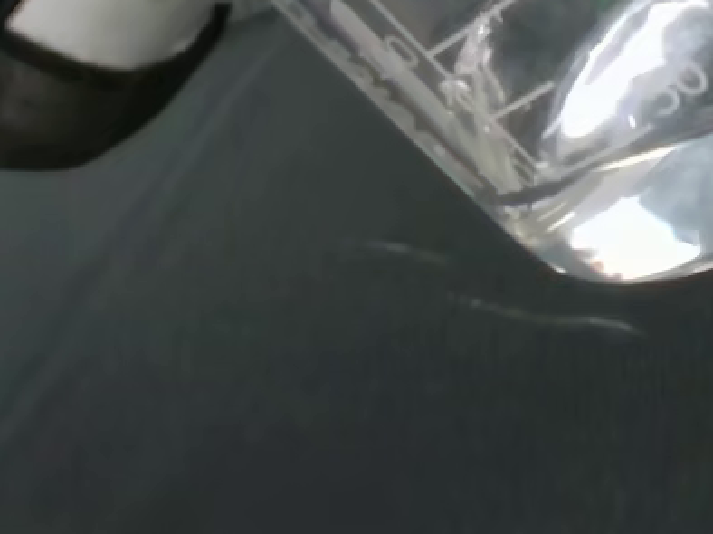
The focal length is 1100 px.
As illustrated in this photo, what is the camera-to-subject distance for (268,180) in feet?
1.570

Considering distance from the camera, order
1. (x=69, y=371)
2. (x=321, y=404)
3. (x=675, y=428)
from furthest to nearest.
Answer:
(x=69, y=371)
(x=321, y=404)
(x=675, y=428)

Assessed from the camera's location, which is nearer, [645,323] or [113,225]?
[645,323]

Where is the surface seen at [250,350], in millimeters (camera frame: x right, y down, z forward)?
(-37, 29, 392)

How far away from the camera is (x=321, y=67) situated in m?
0.536

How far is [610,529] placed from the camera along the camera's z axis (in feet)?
0.862

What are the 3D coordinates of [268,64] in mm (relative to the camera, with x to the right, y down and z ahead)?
(-46, -107, 576)

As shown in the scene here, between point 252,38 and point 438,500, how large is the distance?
0.378 meters

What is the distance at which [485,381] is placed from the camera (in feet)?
1.045

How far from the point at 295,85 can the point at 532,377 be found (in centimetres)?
26.6

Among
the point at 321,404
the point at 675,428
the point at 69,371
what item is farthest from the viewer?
the point at 69,371

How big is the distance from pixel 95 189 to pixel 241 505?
28.4 centimetres

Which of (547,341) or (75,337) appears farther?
(75,337)

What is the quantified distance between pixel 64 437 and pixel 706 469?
0.245 m

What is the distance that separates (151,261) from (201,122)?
0.111 metres

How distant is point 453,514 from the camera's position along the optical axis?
290 millimetres

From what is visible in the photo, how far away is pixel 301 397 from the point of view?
0.358 meters

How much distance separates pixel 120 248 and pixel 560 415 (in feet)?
0.892

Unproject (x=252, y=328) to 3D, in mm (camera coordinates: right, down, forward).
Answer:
(-38, 22, 401)

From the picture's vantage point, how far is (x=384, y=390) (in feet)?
1.110

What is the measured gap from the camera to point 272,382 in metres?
0.372

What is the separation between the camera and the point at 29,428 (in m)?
0.433

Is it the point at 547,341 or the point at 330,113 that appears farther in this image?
the point at 330,113
